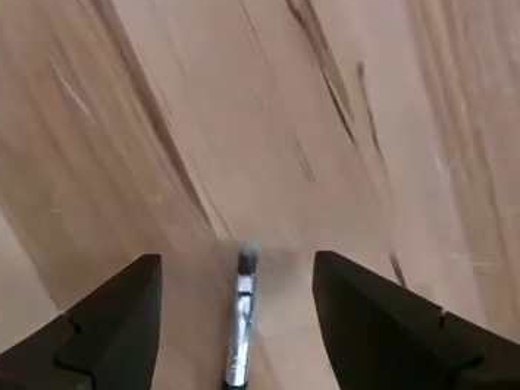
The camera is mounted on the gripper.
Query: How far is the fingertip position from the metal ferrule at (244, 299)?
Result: About 1.2 centimeters from the metal ferrule at (244, 299).
